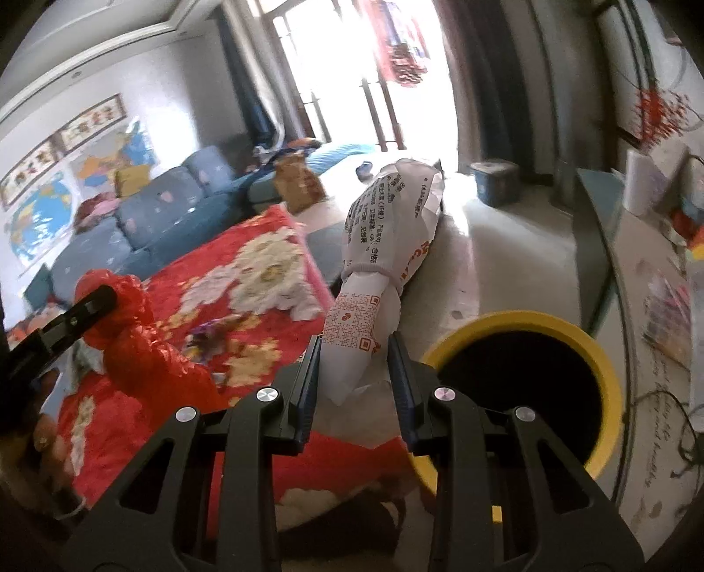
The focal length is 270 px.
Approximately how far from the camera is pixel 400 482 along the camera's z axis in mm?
204

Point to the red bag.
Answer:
[137,348]

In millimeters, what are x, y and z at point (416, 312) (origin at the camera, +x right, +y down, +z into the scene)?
(265, 133, 1084)

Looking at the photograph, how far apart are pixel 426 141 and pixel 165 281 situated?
2.429 m

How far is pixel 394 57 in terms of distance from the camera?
2.055 m

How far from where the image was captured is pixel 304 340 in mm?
321

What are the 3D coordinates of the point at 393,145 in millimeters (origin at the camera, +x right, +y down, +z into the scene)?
(391, -1265, 2319)

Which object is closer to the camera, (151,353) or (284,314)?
(151,353)

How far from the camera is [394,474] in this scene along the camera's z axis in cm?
19.9

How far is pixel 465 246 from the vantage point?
1.326 meters

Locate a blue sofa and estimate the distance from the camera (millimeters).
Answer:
(145, 220), 2014 millimeters

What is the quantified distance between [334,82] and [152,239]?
2.303m

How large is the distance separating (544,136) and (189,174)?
127.87 inches

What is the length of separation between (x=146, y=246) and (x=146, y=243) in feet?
0.584

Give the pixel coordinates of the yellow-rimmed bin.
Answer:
[524,387]

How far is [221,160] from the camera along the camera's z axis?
2.607 metres

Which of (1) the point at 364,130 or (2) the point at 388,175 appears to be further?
(1) the point at 364,130

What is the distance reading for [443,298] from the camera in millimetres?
1097

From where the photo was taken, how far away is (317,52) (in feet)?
6.373

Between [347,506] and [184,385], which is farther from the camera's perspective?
[347,506]

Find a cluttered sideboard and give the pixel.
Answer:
[651, 308]

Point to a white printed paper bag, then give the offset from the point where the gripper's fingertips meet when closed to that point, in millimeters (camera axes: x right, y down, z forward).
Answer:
[387,247], offset (17, -53, 5)
